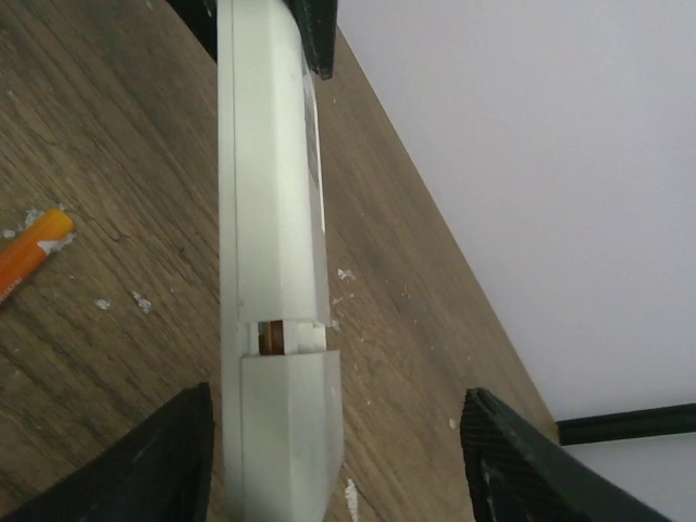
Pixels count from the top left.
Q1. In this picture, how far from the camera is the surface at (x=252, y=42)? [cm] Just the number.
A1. 9

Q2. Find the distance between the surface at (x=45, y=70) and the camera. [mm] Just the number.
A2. 177

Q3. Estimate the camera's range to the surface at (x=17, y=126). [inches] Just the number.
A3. 6

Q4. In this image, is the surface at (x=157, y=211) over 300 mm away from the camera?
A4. No

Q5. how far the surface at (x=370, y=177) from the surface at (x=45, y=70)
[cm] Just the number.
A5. 29

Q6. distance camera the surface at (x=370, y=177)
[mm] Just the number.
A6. 420

